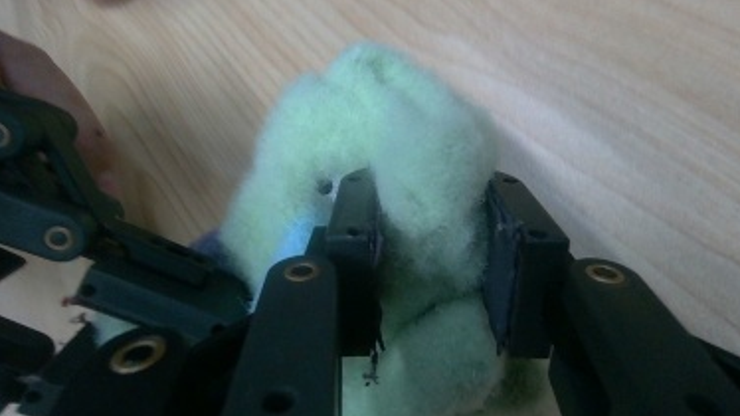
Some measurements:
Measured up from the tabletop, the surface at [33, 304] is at 0.0 cm.
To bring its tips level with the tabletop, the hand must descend 2.2 cm.
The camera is 12.5 cm above the tabletop.
